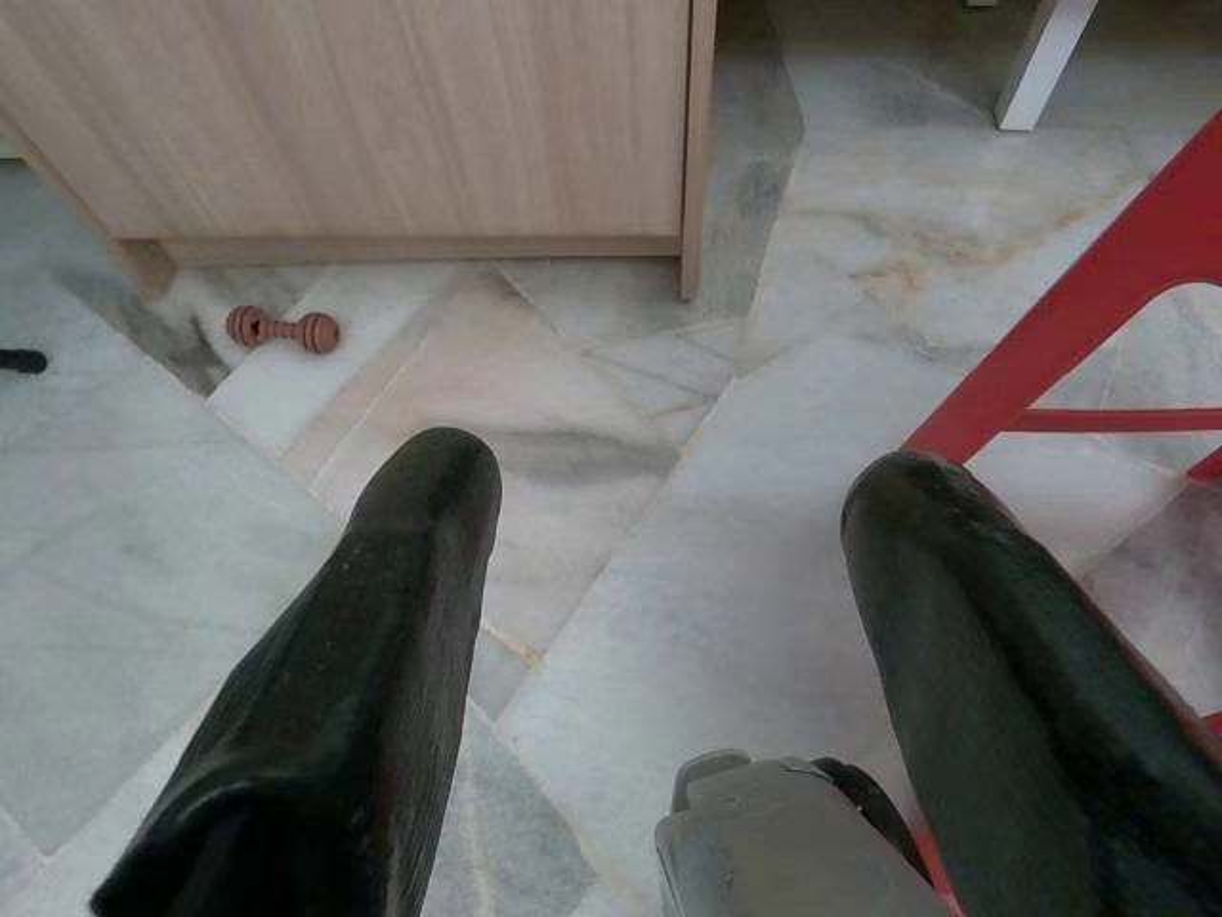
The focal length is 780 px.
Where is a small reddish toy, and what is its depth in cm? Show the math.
Location: (249, 323)
Edge pixels: (225, 325), (338, 335)
Span in the image = sqrt((338 - 225)^2 + (335 - 325)^2) = 113 px
True span: about 11.9 cm
Depth = focal length * true span / span in the image = 780 * 11.9 / 113 = 82.1 cm
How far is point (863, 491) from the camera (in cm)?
10.0
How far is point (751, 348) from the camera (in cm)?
77.9
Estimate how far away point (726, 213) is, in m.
0.87
